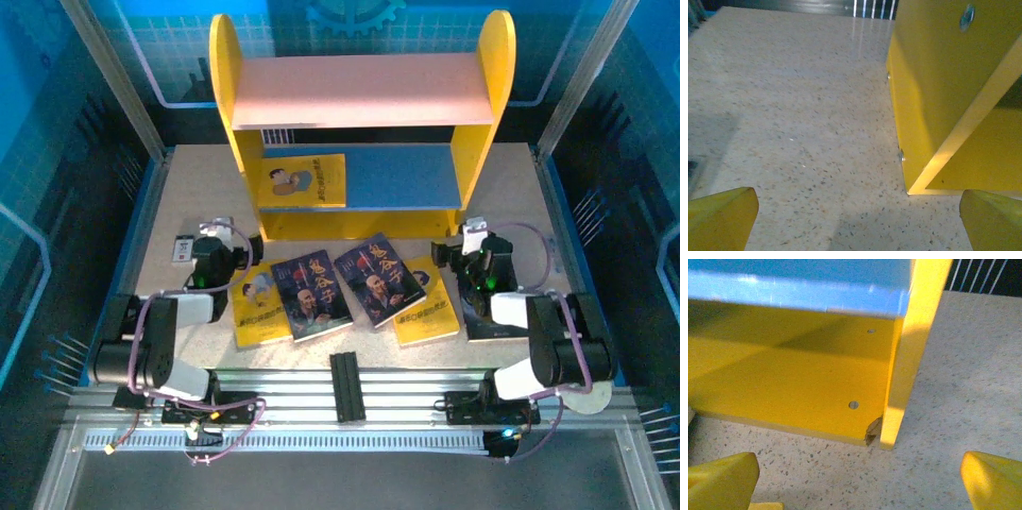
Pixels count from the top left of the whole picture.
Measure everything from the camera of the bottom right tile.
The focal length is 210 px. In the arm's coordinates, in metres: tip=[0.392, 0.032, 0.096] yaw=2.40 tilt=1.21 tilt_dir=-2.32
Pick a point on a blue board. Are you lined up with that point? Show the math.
Blue board: at (793, 290)
Spot straight below the gripper: (856, 507)
Offset right in the picture: about -0.030 m
Offset up in the picture: about 0.053 m
Picture right, in the arm's axes = (cos(yaw), sin(yaw)) = (cos(2.40), sin(2.40)) = (-0.737, 0.675)
Picture up, in the arm's axes = (-sin(yaw), cos(yaw)) = (-0.675, -0.737)
Move = offset right * picture right + offset up * picture up = -0.030 * (-0.737, 0.675) + 0.053 * (-0.675, -0.737) = (-0.014, -0.059) m
Goal = tip + move = (0.392, 0.032) + (-0.014, -0.059) = (0.378, -0.027) m
Length of the move = sqrt((-0.014)^2 + (-0.059)^2) = 0.061 m
Lined up (within 0.02 m)? 0.061 >= 0.02, so no
